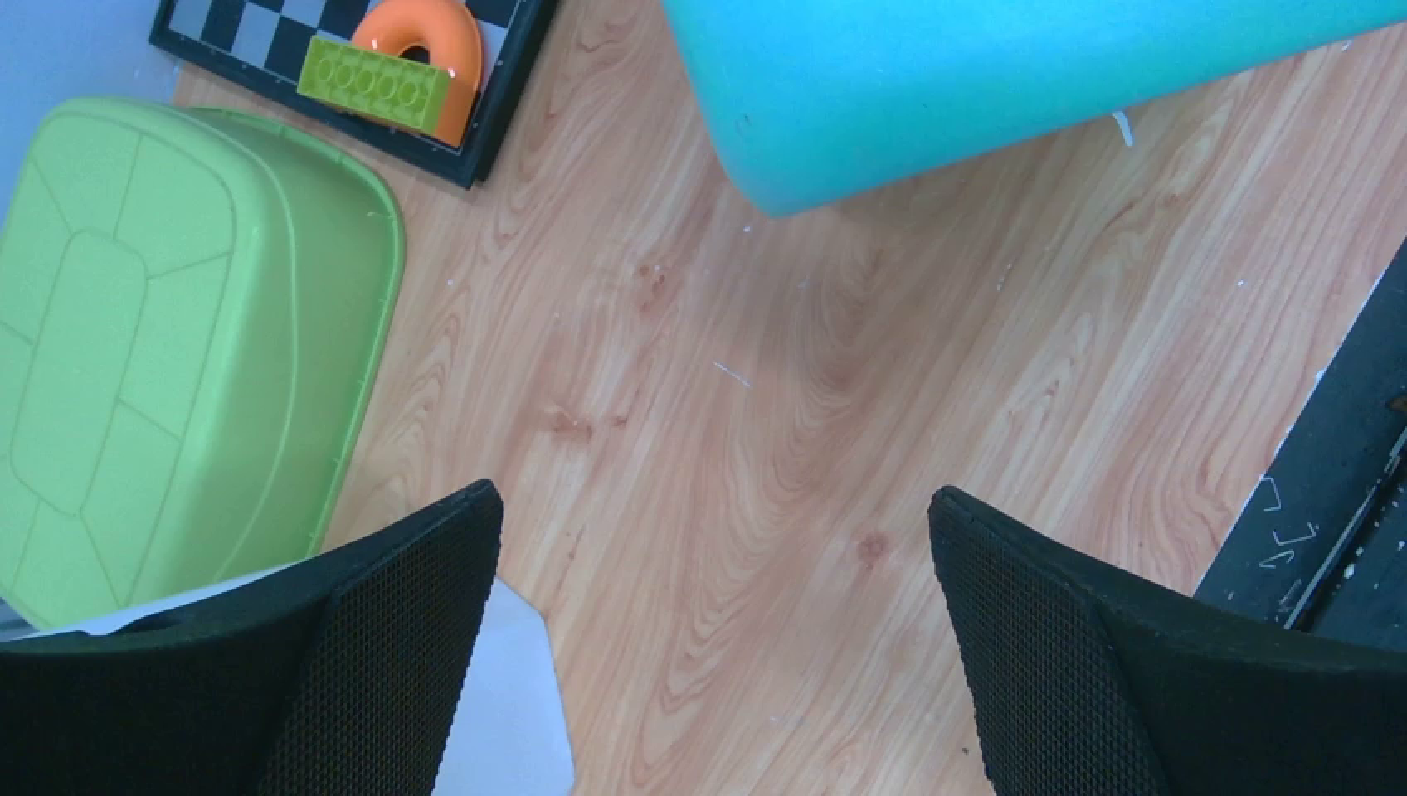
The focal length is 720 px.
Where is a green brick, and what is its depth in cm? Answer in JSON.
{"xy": [384, 87], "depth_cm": 37.5}
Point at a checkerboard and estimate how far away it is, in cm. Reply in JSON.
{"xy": [241, 37], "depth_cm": 46.2}
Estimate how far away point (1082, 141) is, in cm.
29.4
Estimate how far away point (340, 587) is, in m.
0.088
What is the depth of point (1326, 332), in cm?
26.1
